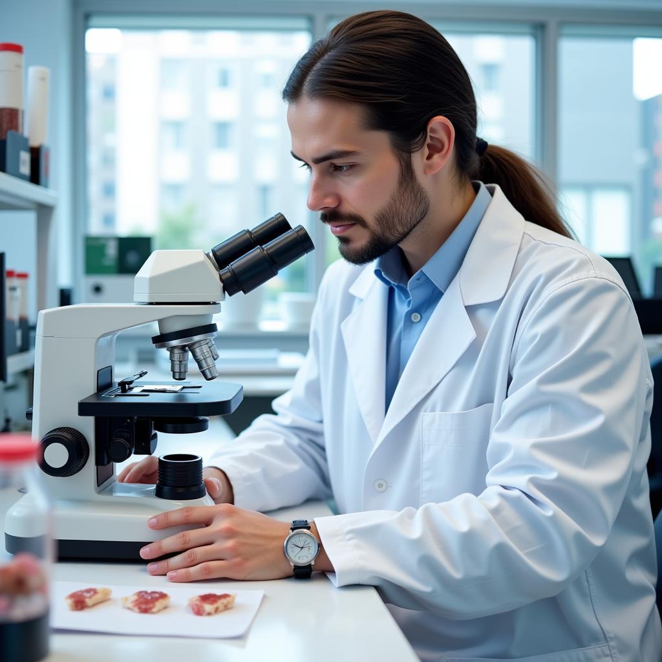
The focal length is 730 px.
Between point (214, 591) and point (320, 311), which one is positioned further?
point (320, 311)

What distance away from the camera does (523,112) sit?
347cm

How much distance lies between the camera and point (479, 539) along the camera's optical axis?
2.88 ft

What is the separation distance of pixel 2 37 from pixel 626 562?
9.86 ft

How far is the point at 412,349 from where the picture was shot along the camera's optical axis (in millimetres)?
1291

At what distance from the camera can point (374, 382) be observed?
1.25 metres

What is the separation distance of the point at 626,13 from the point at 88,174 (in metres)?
2.61

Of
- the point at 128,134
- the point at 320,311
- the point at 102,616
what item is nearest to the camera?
the point at 102,616

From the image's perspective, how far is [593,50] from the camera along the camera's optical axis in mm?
3479

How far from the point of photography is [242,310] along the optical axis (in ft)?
9.59

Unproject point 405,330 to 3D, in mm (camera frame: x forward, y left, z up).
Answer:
(1318, -135, 1)

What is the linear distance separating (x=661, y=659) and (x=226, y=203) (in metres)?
2.62

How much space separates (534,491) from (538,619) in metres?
0.26

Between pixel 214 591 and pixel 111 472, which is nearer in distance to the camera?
pixel 214 591

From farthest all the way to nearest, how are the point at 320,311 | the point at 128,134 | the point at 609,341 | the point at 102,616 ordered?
the point at 128,134, the point at 320,311, the point at 609,341, the point at 102,616

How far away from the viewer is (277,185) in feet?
10.9

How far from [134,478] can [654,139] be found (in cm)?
326

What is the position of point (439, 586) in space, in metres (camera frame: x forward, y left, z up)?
(0.88, -0.13, -0.31)

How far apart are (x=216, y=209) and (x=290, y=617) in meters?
2.66

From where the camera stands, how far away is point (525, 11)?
330cm

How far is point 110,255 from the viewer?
2738 millimetres

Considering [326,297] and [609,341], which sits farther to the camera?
[326,297]

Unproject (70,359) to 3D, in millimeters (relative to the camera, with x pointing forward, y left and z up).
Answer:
(962, 346, -37)
